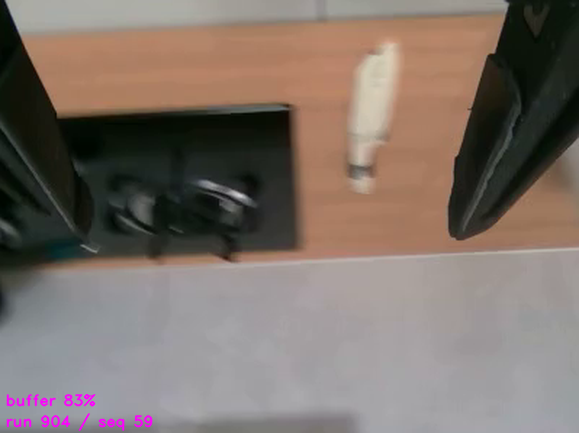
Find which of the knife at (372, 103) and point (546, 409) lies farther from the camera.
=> That's point (546, 409).
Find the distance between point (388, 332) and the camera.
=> Depth: 0.871 m.
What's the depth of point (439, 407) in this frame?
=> Point (439, 407) sits about 0.811 m away.
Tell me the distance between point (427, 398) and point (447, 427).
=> Just about 0.055 m.
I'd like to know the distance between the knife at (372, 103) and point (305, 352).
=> Approximately 0.514 m.
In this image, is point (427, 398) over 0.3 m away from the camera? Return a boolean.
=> true
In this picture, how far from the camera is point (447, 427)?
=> Close to 0.796 m.
